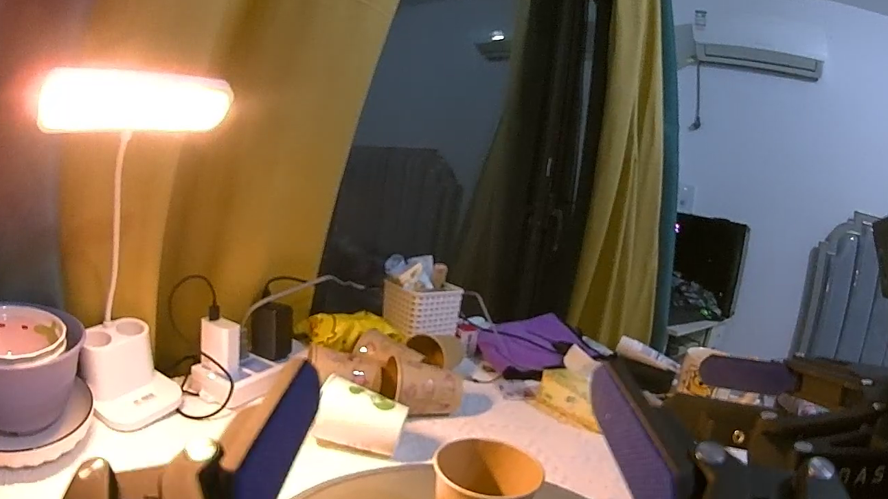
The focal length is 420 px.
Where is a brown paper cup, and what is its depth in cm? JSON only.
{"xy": [487, 484], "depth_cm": 28.0}
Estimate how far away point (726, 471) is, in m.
0.064
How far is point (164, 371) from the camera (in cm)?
39.5
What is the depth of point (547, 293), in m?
1.291
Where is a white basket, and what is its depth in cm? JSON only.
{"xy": [414, 313], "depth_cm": 61.6}
